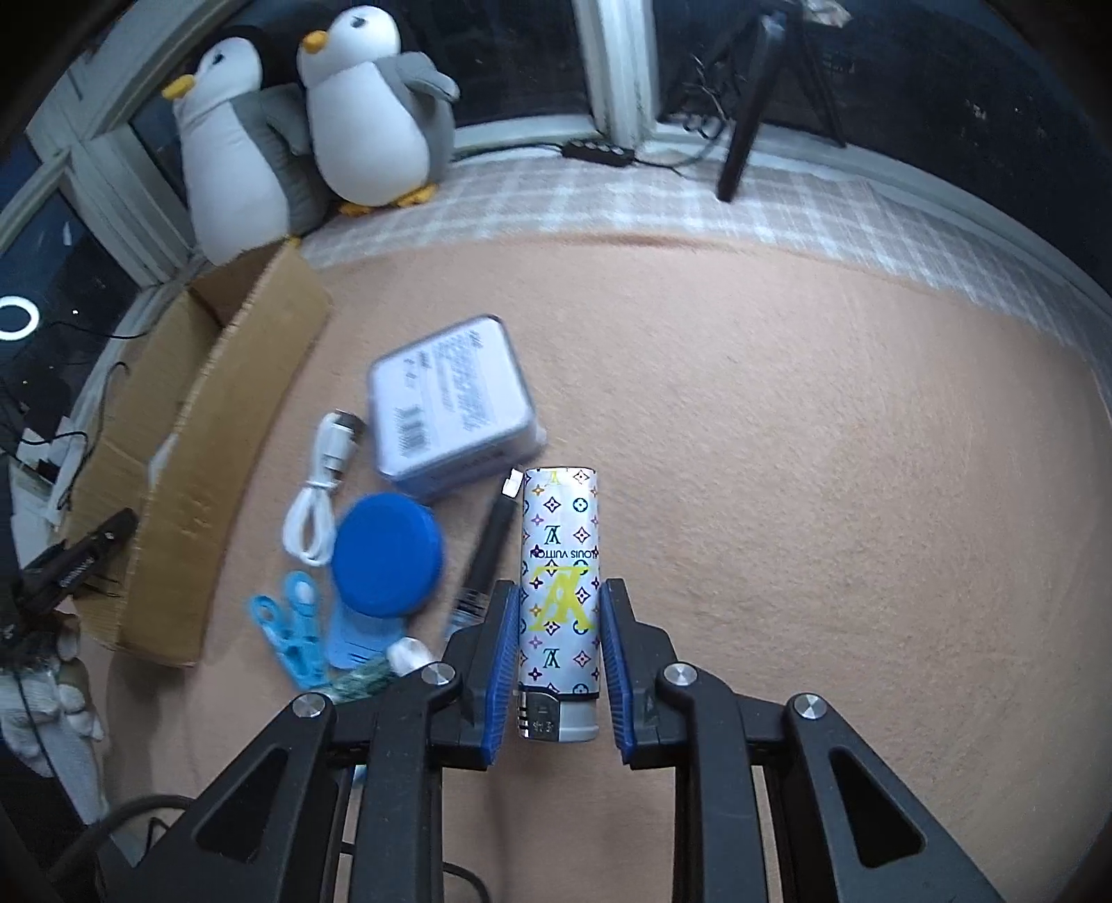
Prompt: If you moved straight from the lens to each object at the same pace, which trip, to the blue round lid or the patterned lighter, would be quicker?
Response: The patterned lighter.

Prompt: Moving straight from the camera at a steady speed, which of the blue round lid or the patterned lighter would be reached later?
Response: The blue round lid.

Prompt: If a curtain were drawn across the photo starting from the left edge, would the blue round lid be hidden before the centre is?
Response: Yes.

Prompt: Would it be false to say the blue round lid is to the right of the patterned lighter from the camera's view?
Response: Yes.

